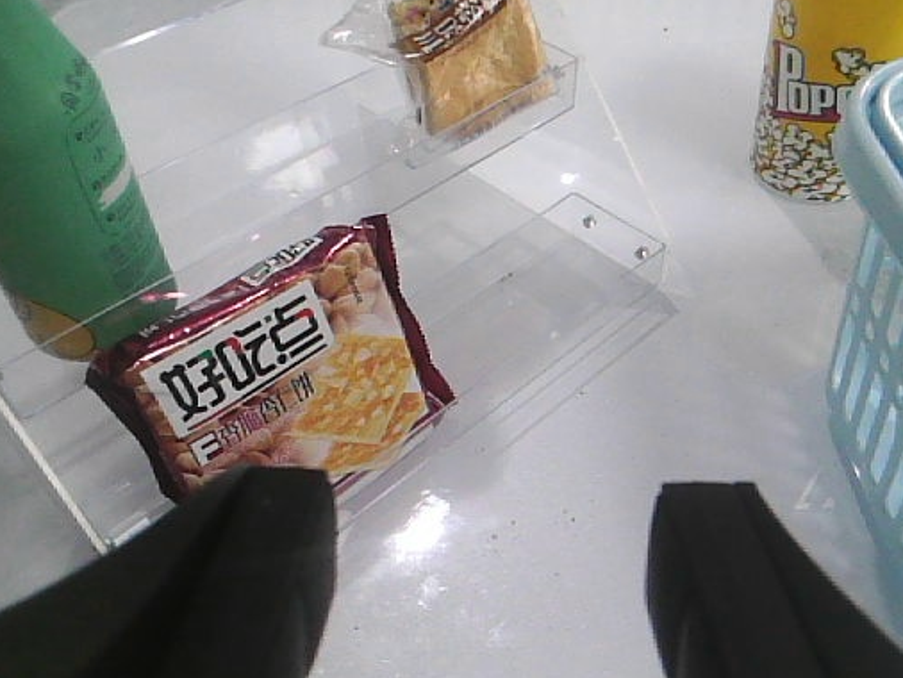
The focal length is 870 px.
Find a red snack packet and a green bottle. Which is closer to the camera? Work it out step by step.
Red snack packet: pixel (298, 366), depth ≈ 39.1 cm
Green bottle: pixel (29, 156), depth ≈ 31.1 cm
Compare the depths: 31.1 < 39.1
Answer: green bottle
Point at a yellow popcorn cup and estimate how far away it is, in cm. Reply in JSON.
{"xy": [857, 6], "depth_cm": 49.9}
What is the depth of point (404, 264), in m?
0.575
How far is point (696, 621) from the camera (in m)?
0.090
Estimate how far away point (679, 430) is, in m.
0.479
